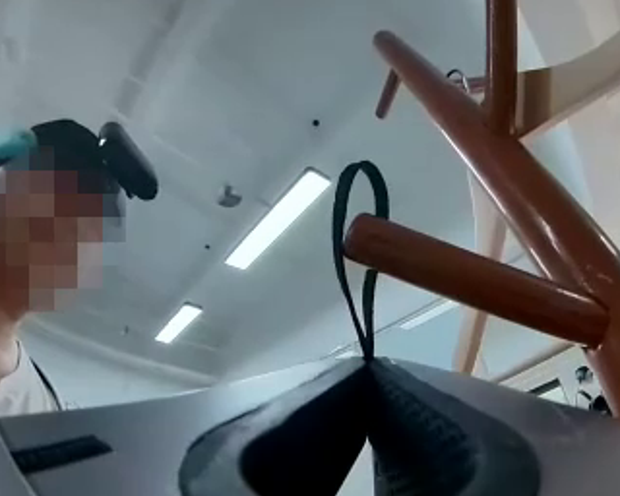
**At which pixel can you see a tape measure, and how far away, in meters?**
This image doesn't seem to have a tape measure in it.

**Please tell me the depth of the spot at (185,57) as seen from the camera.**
About 2.14 m.

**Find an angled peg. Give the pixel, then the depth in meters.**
(483,285), 0.08 m

